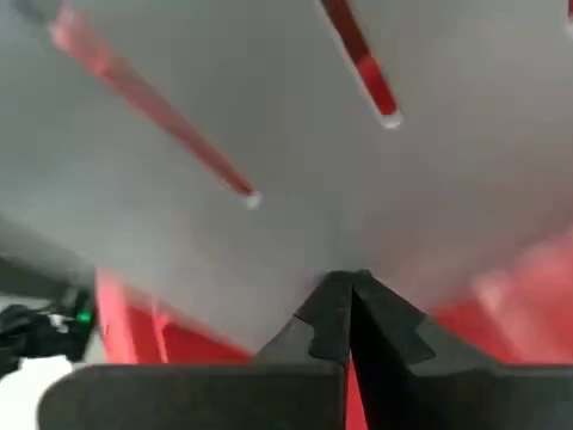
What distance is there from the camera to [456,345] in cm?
6.2

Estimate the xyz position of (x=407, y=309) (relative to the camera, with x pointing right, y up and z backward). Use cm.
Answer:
(2.4, -1.9, -7.6)

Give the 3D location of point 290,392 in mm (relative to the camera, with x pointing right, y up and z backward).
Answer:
(0, -16, -35)

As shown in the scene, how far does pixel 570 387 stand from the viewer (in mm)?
34

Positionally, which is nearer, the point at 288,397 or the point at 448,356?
the point at 288,397

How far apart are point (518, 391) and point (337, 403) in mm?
17

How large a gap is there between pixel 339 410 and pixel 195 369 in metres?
0.01

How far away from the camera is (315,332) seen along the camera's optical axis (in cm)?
6.7

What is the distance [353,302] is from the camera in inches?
3.37

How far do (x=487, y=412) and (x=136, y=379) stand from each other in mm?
33

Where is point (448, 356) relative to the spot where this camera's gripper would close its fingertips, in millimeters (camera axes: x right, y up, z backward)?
(7, -3, 50)

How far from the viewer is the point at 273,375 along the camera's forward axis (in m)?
0.04

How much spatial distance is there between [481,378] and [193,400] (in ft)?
0.09

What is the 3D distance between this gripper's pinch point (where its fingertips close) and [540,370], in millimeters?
75

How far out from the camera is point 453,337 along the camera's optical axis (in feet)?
0.21

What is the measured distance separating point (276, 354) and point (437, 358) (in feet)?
0.08

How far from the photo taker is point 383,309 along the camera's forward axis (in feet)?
0.25

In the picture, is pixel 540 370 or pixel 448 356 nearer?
pixel 540 370

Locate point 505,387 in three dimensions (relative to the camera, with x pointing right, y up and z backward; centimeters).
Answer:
(2.0, -1.6, -3.4)

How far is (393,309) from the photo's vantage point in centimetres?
7.6

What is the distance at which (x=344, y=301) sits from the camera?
0.267 feet
